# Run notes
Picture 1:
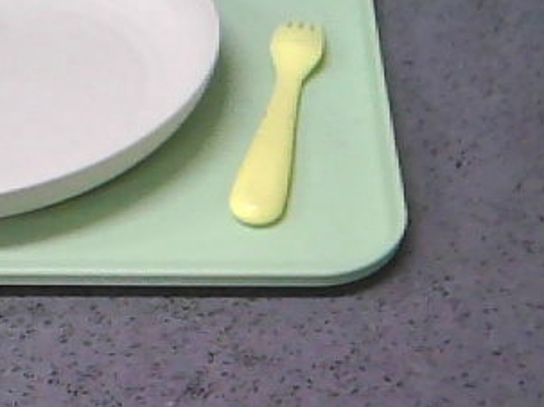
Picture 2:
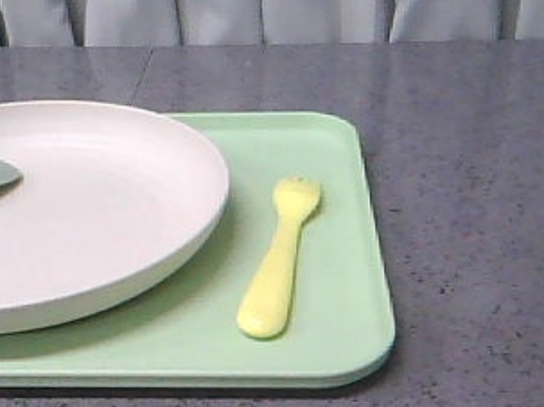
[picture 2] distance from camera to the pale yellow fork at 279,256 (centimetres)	43.6
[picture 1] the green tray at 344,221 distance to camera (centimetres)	35.0
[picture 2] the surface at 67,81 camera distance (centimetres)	67.8
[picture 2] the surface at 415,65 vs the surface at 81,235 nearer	surface at 81,235
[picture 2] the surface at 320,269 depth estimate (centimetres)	43.5
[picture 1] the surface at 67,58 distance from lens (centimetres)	44.3
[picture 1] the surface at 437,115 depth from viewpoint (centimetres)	41.1
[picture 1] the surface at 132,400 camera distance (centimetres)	28.8
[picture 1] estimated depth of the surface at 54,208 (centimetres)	35.8
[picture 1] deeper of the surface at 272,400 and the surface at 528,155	surface at 528,155
